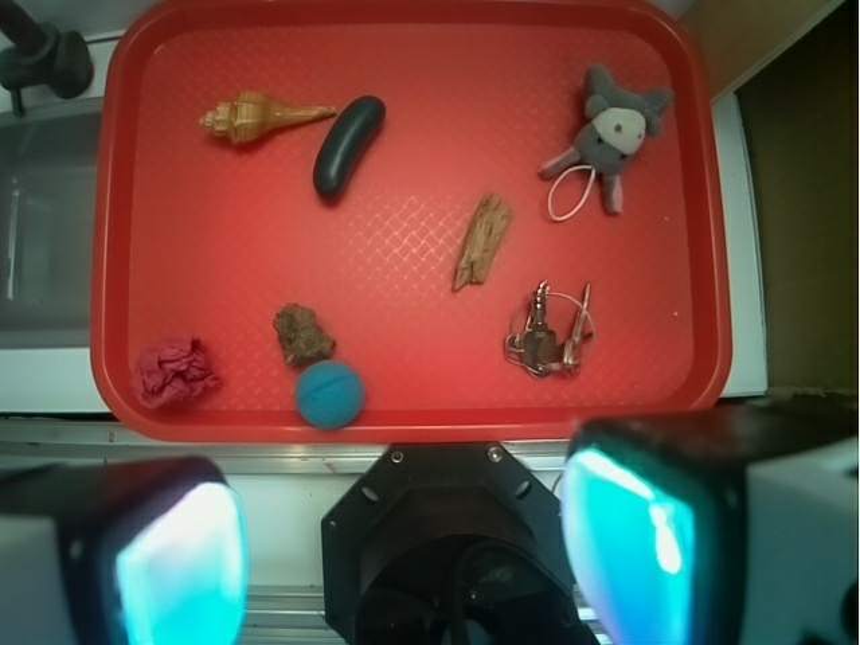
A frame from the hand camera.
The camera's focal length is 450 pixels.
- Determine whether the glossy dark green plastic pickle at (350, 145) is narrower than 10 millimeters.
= no
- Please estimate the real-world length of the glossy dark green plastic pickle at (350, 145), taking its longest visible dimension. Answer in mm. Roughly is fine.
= 68
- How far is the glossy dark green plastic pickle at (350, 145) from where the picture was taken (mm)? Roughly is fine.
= 263
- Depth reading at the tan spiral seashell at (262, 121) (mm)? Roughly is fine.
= 267
